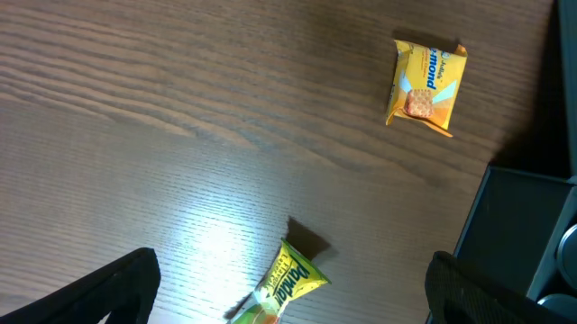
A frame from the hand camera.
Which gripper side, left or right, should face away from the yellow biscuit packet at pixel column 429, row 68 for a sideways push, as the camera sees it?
left
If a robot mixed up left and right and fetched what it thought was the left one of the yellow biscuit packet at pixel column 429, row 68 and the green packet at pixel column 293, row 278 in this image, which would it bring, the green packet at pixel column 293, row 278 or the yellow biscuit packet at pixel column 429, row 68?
the yellow biscuit packet
